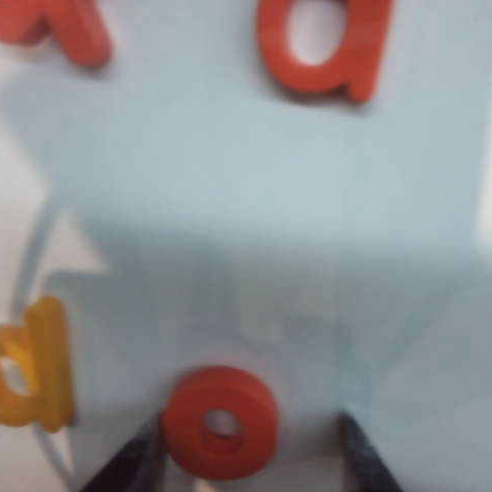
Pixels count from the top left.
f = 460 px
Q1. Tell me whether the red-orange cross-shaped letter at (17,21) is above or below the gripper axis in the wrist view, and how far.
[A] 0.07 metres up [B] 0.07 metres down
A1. A

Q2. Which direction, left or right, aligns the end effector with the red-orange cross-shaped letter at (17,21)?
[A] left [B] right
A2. A

